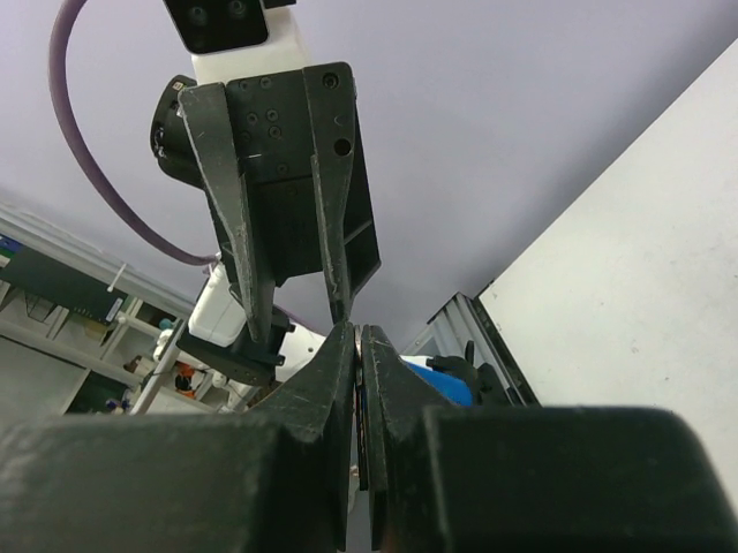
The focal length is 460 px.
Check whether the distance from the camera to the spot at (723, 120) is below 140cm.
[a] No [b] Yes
b
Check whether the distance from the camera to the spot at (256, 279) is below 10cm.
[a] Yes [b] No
b
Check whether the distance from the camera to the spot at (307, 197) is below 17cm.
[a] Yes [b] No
b
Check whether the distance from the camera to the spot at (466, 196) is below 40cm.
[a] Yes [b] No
b
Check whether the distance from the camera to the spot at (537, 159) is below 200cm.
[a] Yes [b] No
a
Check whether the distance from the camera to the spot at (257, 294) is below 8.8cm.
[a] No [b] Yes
a
